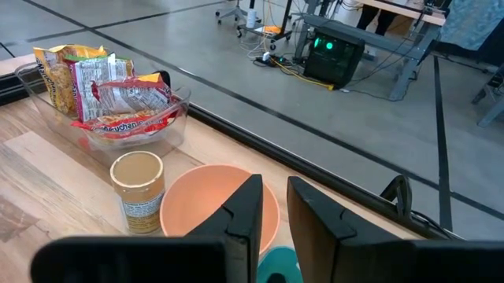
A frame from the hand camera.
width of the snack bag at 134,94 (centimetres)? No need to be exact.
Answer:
6 centimetres
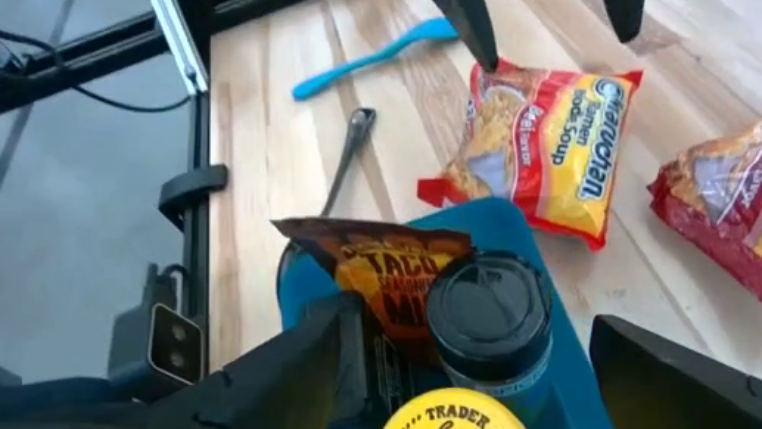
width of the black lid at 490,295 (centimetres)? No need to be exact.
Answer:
4 centimetres
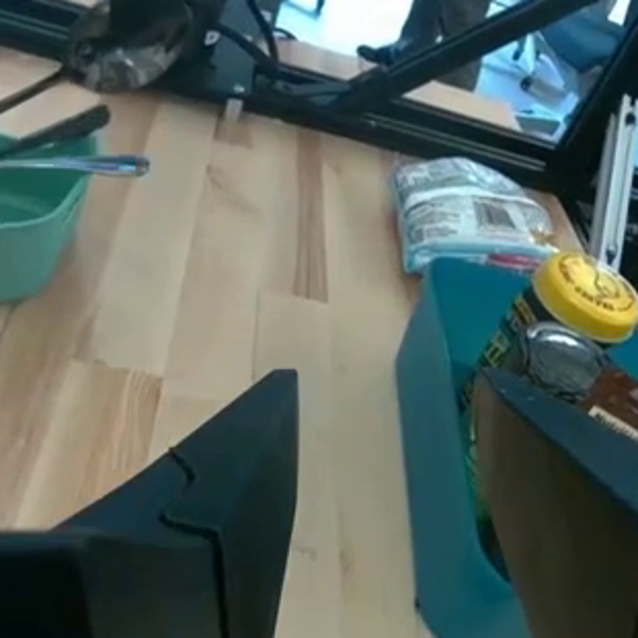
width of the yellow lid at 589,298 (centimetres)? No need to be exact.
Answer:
5 centimetres
